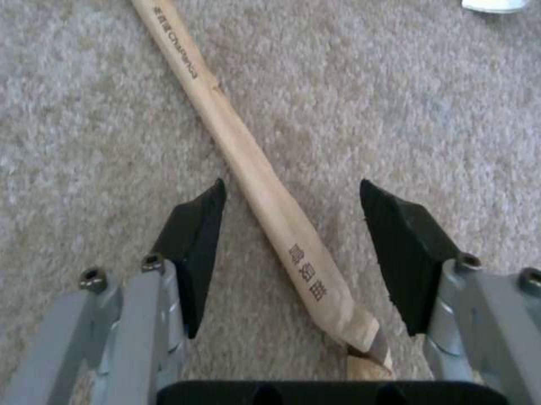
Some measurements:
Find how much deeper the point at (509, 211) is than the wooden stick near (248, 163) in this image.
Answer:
4.7 cm
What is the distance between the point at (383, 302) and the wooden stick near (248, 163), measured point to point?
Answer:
8.5 cm
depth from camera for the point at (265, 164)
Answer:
13.0 cm
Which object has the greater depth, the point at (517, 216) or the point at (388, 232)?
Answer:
the point at (517, 216)
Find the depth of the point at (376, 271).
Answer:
14.0 cm
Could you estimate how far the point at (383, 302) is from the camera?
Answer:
13.6 cm
